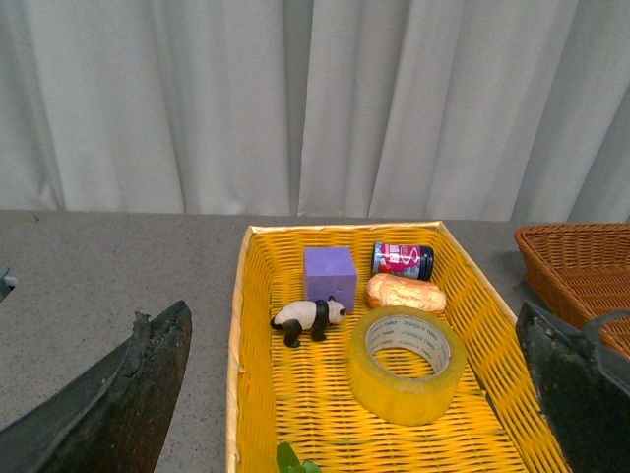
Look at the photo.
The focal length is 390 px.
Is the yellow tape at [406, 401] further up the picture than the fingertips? no
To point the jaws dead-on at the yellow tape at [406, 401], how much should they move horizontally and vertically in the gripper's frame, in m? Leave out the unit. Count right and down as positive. [0.071, 0.228]
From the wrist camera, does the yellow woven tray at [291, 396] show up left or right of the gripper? left
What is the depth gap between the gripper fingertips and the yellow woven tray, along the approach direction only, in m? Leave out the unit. 0.179
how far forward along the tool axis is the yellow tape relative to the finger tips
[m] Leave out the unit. 0.150
